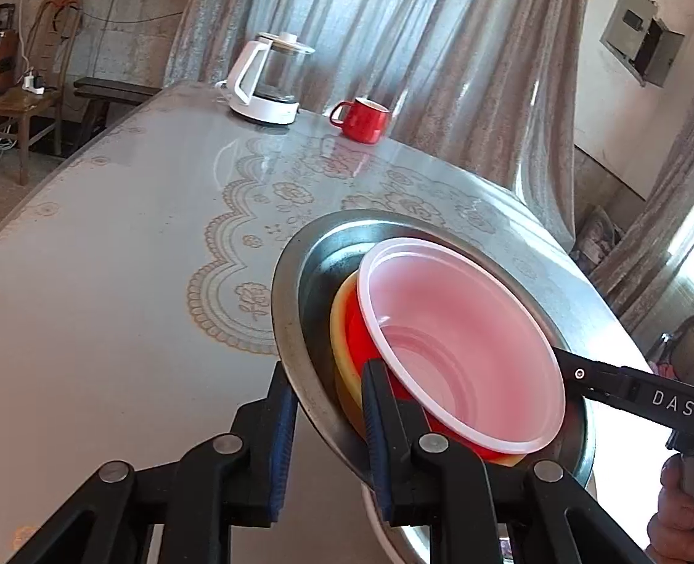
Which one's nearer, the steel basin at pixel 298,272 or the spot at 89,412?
The steel basin at pixel 298,272.
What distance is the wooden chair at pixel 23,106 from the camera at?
Approx. 117.3 cm.
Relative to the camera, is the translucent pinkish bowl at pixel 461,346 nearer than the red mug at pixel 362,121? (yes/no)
Yes.
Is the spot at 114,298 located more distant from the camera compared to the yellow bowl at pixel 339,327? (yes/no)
Yes.
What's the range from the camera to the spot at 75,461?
Approx. 15.1 cm.
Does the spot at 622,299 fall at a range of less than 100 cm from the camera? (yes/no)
No.
